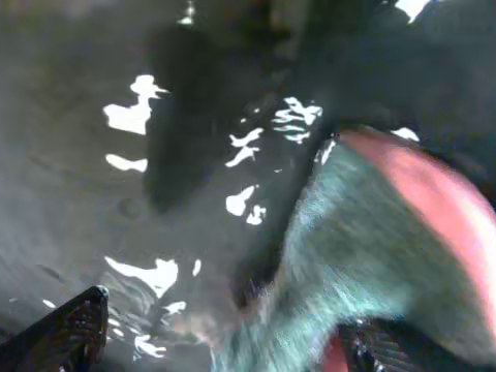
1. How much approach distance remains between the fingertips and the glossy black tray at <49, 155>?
About 28 millimeters.
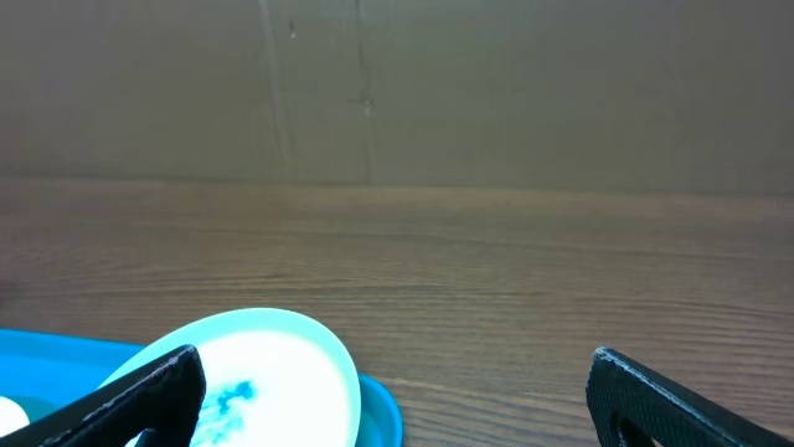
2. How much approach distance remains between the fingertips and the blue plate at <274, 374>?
About 146 millimeters.
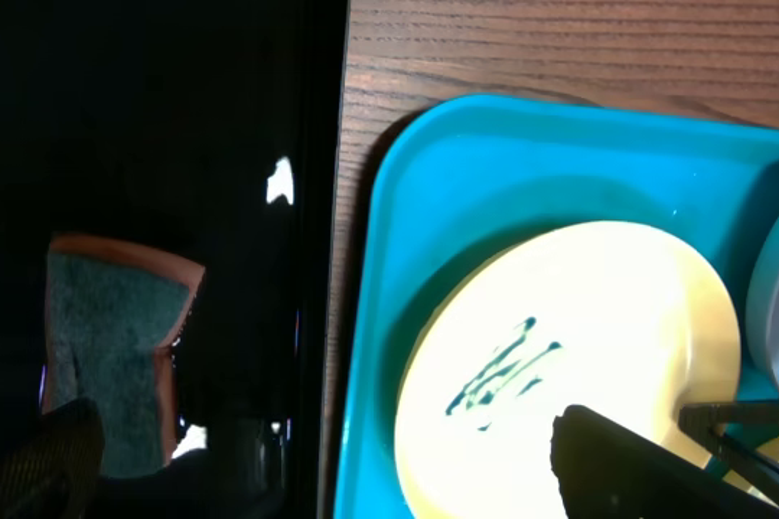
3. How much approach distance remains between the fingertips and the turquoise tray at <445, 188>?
About 135 millimeters.
